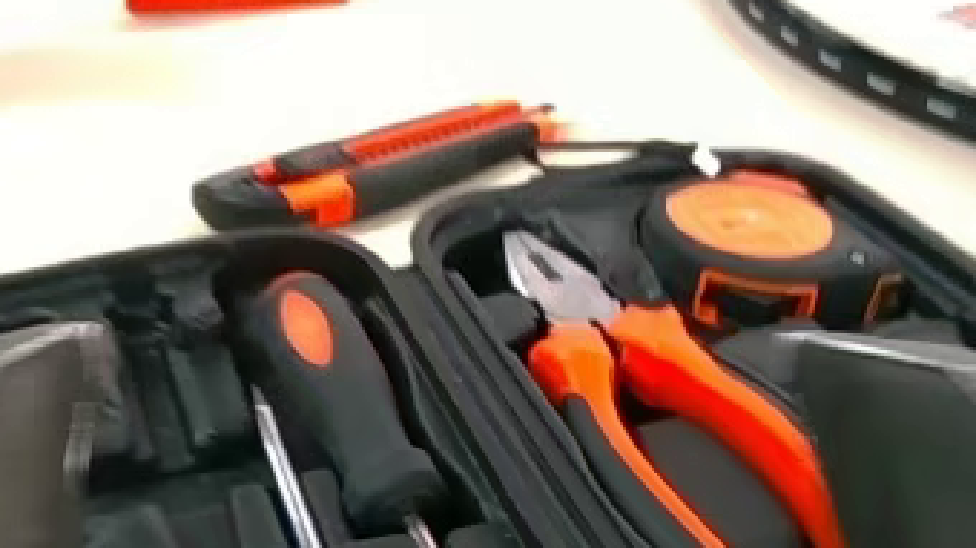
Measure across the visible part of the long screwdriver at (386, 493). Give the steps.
Physical size ≈ 2.1 cm
Endpoints: (349, 513), (435, 468)
Size in pixels = √((435 - 349)² + (513 - 468)²) = 97 px
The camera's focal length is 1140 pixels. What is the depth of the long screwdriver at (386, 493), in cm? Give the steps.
Depth = focal length × physical size / size in pixels = 1140 × 2.1 / 97 = 24.7 cm
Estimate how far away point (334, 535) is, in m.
0.24
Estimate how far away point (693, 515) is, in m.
0.23
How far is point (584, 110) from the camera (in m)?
0.45
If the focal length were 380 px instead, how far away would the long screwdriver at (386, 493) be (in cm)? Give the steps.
Depth = focal length × physical size / size in pixels = 380 × 2.1 / 97 = 8.2 cm
